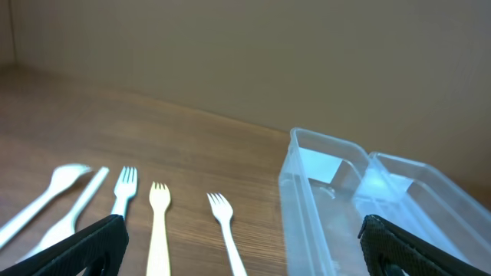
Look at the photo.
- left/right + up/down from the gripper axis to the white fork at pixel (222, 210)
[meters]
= left by 0.032, down by 0.166
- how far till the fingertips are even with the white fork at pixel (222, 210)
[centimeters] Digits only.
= 19.3
